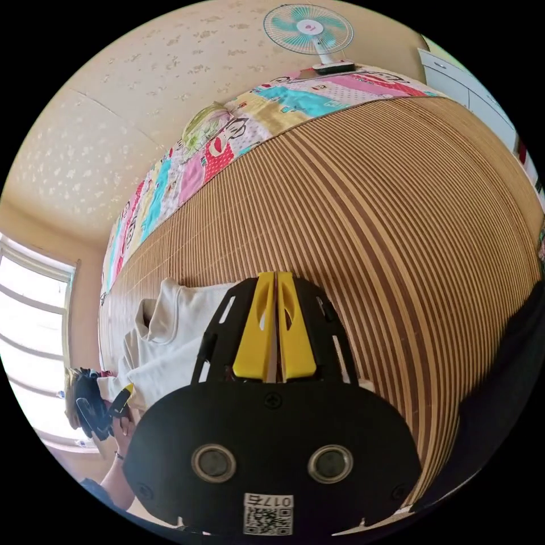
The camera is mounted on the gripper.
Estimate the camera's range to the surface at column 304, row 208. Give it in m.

0.201

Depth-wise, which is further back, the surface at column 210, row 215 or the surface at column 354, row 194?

surface at column 210, row 215

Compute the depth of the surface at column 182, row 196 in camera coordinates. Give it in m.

0.405

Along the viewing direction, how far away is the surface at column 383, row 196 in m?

0.156

